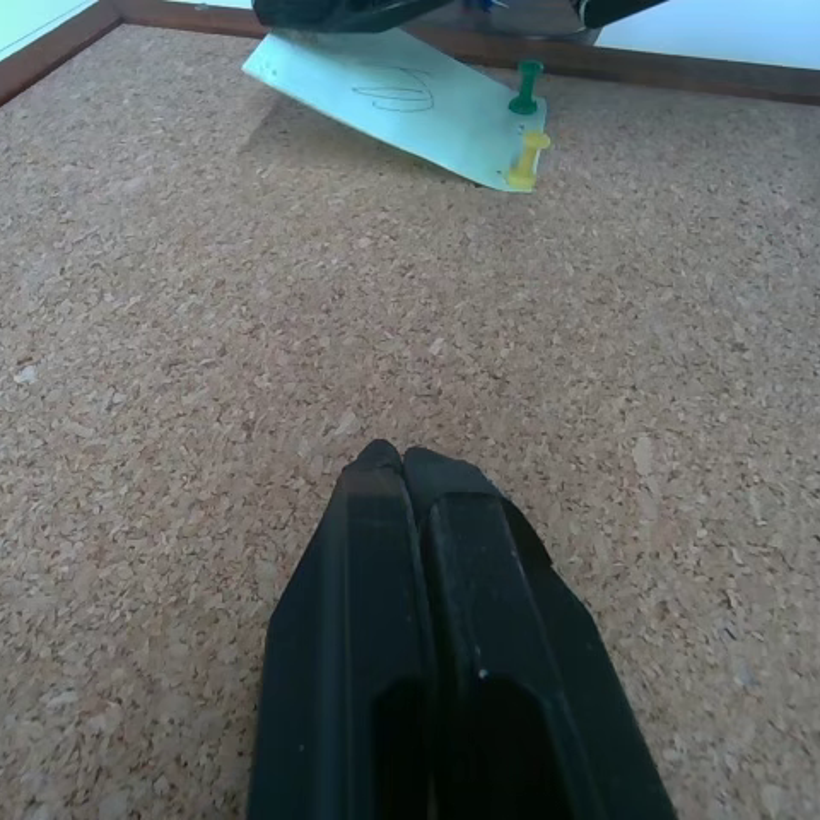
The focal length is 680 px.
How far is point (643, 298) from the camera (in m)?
0.137
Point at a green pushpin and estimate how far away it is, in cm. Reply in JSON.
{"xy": [521, 103], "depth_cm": 18.7}
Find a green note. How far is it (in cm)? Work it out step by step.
Location: (385, 84)
Endpoints: (274, 32), (523, 145)
Size in the image = √((523 - 274)² + (145 - 32)²) = 273 px
Physical size ≈ 7.1 cm
Distance = focal length · physical size / size in the image = 680 · 7.1 / 273 = 17.7 cm
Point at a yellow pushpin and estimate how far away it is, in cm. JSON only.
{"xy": [521, 175], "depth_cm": 16.7}
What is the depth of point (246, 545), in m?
0.102
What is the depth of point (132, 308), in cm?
13.8
